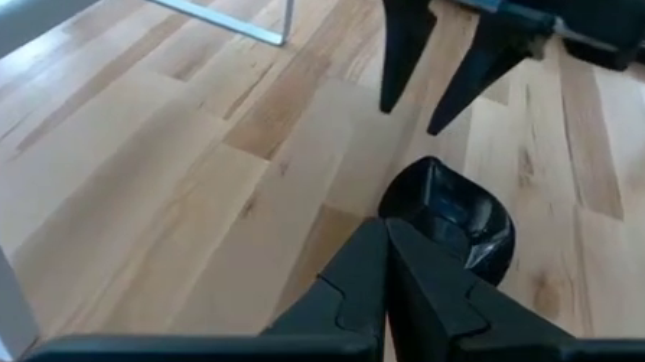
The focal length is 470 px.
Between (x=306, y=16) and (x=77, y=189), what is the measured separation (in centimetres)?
28.3

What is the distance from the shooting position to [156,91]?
1.139 ft

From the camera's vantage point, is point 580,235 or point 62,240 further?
point 580,235

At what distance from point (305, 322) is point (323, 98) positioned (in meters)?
0.330

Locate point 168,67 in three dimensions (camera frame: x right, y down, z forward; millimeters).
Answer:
(-121, -90, 370)

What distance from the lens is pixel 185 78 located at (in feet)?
1.194

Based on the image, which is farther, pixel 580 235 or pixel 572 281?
pixel 580 235

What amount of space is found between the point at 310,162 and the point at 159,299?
0.441 ft

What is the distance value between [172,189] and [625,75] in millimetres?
512

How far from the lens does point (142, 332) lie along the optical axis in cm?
23.0

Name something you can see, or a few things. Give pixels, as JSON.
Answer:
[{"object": "plate", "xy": [450, 212]}]

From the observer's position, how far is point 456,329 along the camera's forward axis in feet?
0.198

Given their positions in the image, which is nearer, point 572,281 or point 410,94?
point 572,281

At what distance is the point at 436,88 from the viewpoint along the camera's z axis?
1.385 feet

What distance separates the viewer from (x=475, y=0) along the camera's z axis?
242 millimetres

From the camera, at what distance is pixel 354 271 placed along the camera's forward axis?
3.02 inches

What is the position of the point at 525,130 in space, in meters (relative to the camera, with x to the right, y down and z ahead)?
(0.181, -0.045, 0.404)

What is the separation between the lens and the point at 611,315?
28.5 cm
